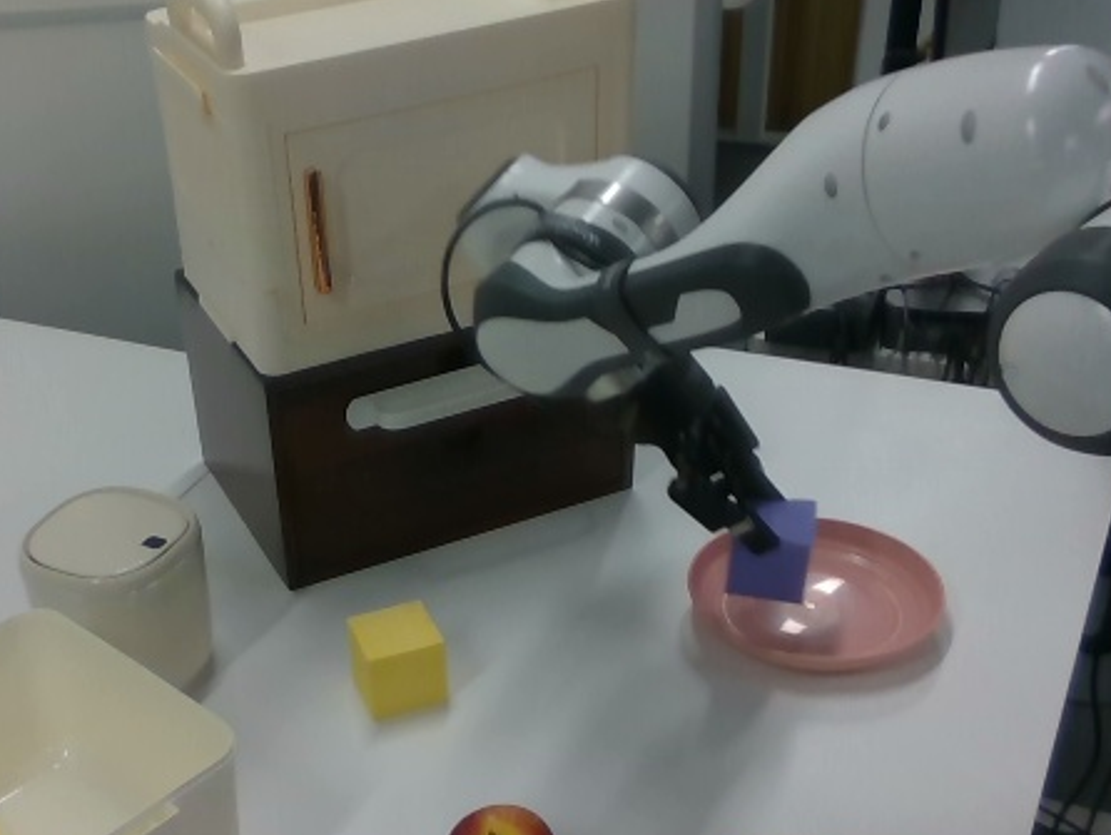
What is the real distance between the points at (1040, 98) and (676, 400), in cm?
42.9
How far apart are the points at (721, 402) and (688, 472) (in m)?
0.107
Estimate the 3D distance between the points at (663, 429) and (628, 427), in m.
0.027
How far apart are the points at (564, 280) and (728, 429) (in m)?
0.282
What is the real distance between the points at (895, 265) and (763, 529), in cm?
38.6
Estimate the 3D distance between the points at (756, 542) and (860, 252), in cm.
39.0
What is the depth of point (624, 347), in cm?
93.1
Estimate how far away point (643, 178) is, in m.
1.005
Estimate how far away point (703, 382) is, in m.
1.132
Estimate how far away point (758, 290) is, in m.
0.841
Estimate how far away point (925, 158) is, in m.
0.753
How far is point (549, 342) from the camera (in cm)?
96.2
